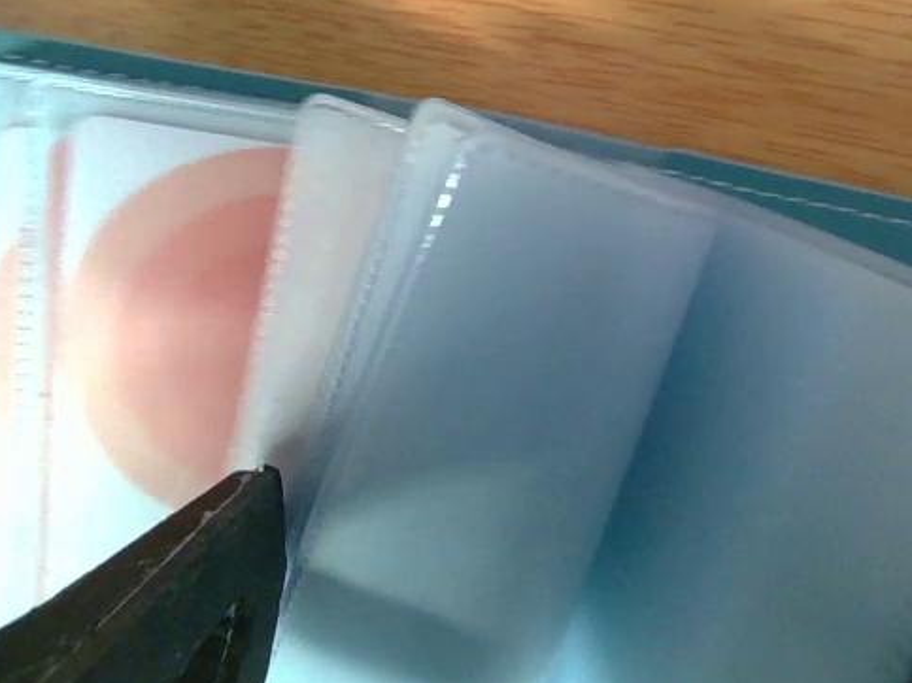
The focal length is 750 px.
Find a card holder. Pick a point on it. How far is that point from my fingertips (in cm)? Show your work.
Where the fingertips would meet: pixel (520, 512), depth ≈ 9.5 cm
Card holder: pixel (497, 357), depth ≈ 7.8 cm
Forward = object depth - fingertip depth = 7.8 - 9.5 = -1.7 cm
Right of the fingertips ≈ -0.3 cm
Down from the fingertips ≈ -2.2 cm
Straight-line distance = √(forward² + right² + down²) = √((-1.7)² + (-0.3)² + (-2.2)²) = 2.8 cm
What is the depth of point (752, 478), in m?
0.072
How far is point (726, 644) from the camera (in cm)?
7.2
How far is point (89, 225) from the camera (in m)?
0.093
